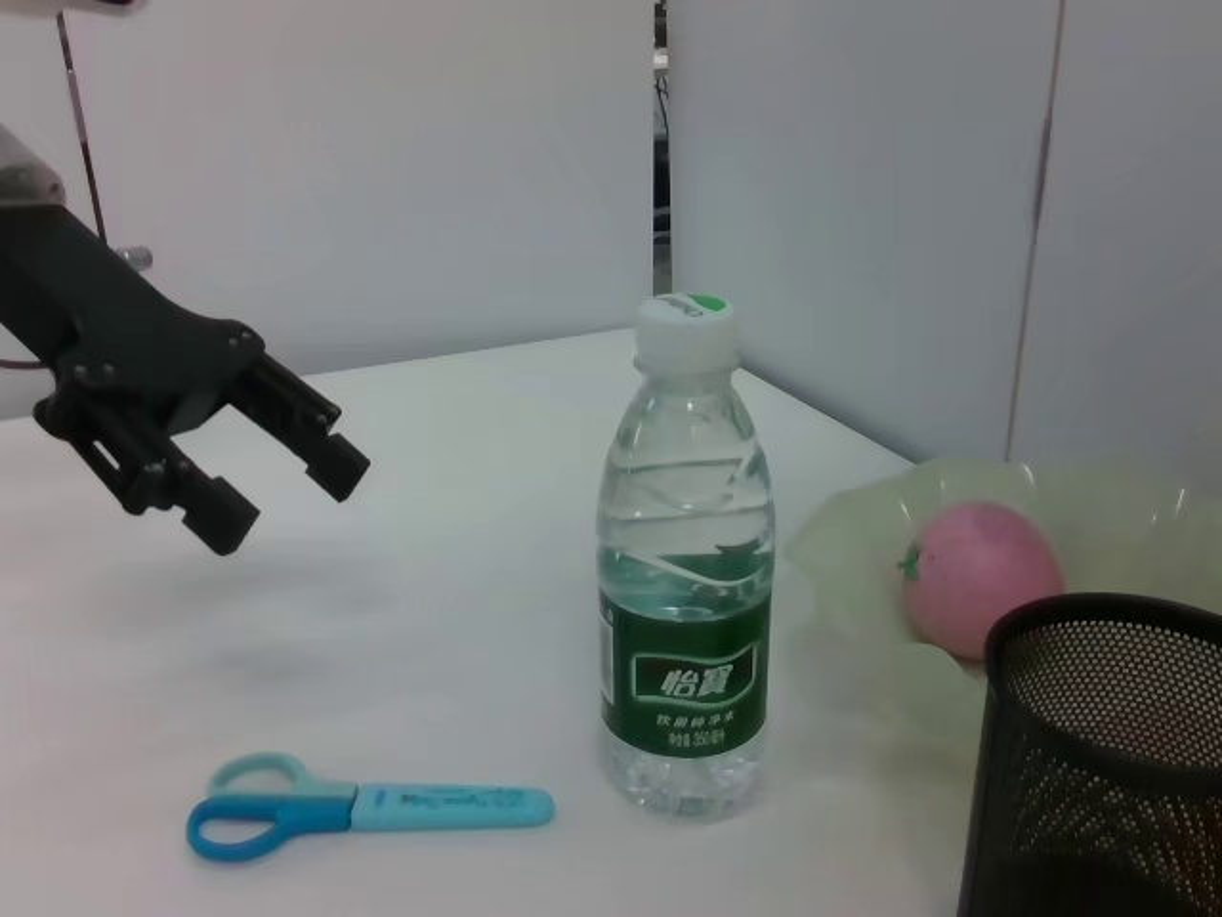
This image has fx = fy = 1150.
In a mirrored, selfie-style preview of this shot, which way from the scissors at pixel (316, 807) is the bottle at pixel (684, 501): left or right? left
If the bottle at pixel (684, 501) and the scissors at pixel (316, 807) were packed in a box in reverse order from how the photo shows them, which side would the bottle at pixel (684, 501) be on, left or right? left
Starting from the centre of the picture, which direction leads toward the pen holder at pixel (1096, 812), right or left? right
After turning the picture upside down, would the bottle at pixel (684, 501) end up nearer the bottom edge than the scissors at pixel (316, 807)? yes
